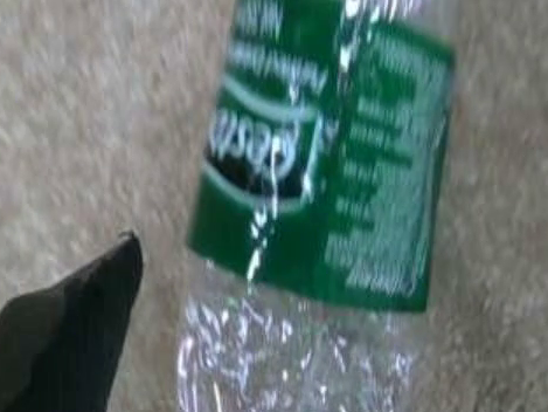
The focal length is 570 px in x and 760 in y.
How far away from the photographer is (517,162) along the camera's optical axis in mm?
194

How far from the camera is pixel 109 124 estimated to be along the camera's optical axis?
256 mm

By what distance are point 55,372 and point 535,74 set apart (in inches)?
6.83

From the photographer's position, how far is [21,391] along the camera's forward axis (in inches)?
3.32

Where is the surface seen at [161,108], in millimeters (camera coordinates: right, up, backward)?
(-47, 31, -248)

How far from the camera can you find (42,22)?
0.273m

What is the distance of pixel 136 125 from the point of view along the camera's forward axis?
0.824 feet

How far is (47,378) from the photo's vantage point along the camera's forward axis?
92mm

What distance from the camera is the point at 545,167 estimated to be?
0.193m

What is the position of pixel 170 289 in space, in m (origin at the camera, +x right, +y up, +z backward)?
(-0.043, -0.026, -0.237)

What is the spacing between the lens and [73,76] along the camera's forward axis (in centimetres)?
26.6

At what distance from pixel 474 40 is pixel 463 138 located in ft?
0.088

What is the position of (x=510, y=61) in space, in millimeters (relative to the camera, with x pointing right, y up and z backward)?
(84, 38, -200)

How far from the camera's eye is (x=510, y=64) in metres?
0.199
